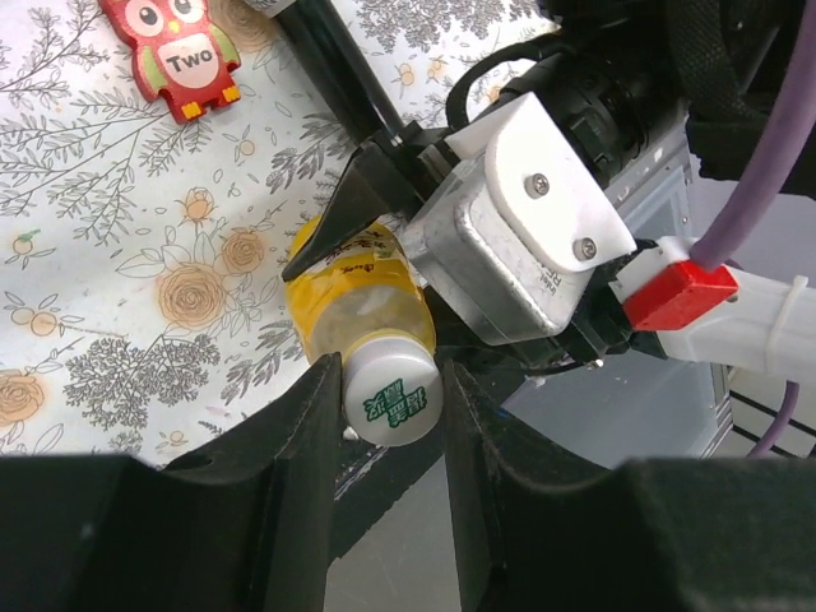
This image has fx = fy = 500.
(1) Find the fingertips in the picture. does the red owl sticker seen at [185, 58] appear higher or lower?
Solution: higher
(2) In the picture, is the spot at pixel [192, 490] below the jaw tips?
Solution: yes
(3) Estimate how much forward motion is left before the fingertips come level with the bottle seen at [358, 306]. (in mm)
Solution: 37 mm
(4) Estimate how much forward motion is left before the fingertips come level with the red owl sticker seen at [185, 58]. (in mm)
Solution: 189 mm
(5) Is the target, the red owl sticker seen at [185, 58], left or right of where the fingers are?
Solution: left
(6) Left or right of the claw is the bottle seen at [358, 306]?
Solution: left
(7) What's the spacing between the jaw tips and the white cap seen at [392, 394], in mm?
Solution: 11 mm
